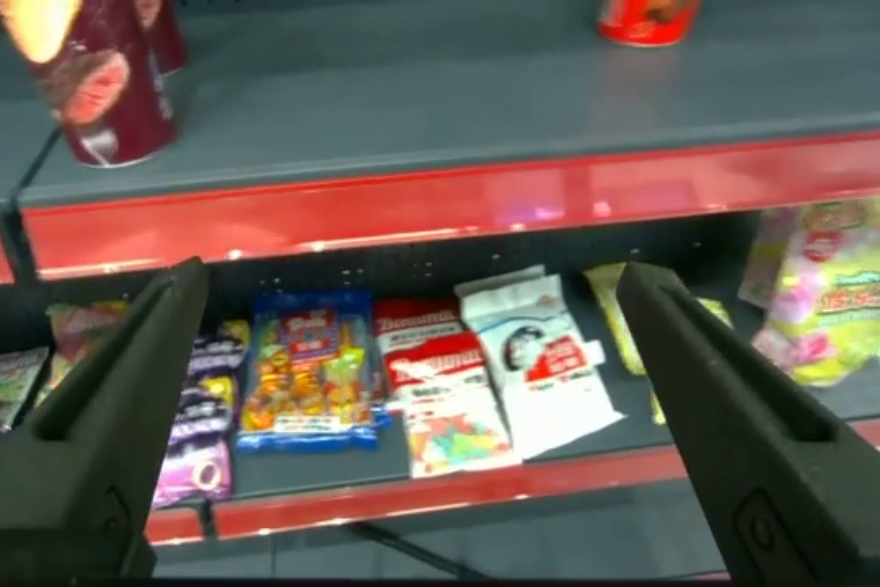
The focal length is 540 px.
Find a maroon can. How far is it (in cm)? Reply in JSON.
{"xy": [80, 41], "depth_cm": 27.4}
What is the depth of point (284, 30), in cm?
47.7
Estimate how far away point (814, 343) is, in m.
0.65
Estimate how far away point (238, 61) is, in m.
0.43
